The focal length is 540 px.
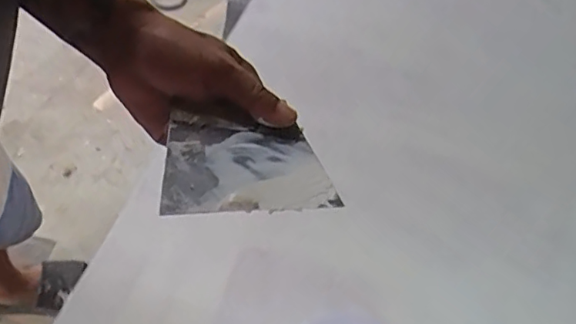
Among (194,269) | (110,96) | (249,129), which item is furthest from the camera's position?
(110,96)

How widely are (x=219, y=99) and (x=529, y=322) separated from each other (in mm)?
492

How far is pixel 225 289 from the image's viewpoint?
0.592m

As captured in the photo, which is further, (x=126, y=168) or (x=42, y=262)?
(x=126, y=168)

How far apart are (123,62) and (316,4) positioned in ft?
2.109

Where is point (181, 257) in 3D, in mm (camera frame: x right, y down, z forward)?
(-120, 107, 602)

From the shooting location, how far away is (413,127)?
30.65 inches

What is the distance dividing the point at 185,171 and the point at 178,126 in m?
0.038

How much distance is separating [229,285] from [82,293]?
0.158 metres

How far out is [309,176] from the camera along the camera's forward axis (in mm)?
347

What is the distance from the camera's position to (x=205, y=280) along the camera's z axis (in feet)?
1.947

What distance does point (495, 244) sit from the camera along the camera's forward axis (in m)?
0.691

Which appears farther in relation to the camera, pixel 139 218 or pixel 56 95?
pixel 56 95

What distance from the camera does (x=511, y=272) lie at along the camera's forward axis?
66.2 centimetres

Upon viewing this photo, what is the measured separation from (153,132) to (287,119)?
100mm

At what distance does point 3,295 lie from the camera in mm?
1060

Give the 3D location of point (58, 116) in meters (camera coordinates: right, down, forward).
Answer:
(-0.621, -0.122, 1.447)

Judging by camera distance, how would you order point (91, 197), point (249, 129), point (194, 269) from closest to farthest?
point (249, 129) < point (194, 269) < point (91, 197)

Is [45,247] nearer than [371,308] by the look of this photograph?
No

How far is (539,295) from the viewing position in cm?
65.1

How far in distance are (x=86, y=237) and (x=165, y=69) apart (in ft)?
3.456

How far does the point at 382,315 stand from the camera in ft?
1.966

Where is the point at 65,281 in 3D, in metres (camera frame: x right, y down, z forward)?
(-0.473, 0.254, 1.141)
